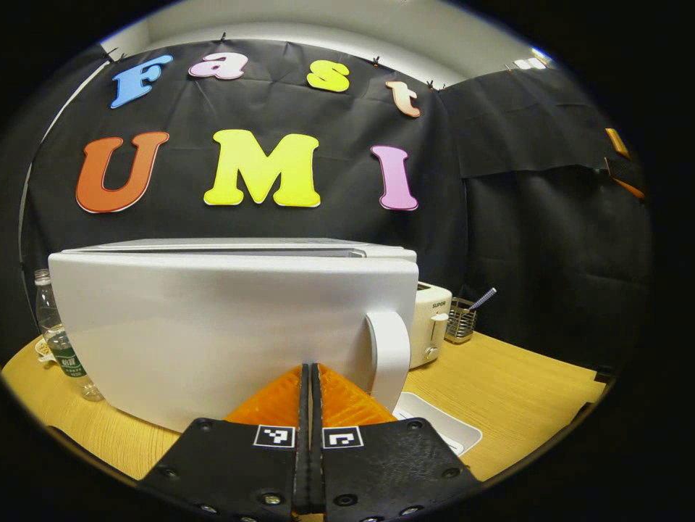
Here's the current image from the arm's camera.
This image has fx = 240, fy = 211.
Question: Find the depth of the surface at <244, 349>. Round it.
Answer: 12 cm.

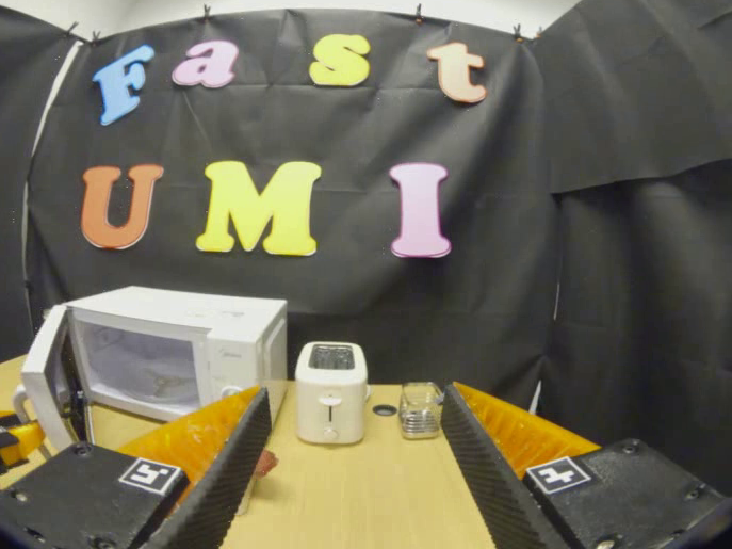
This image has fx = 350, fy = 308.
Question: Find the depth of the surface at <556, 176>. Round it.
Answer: 91 cm.

